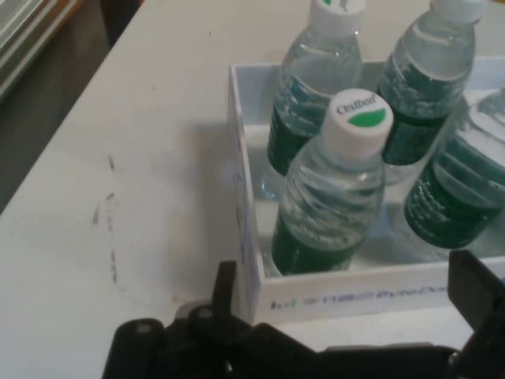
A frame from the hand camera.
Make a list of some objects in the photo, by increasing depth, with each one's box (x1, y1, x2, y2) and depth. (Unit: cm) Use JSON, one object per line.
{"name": "clear plastic water bottle", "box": [271, 89, 393, 275], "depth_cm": 25.4}
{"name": "clear plastic water bottle", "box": [263, 0, 365, 200], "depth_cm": 30.1}
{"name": "clear plastic water bottle", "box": [395, 88, 505, 261], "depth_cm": 31.1}
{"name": "white box", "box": [228, 57, 505, 323], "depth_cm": 31.1}
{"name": "clear plastic water bottle", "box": [379, 0, 487, 184], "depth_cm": 32.4}

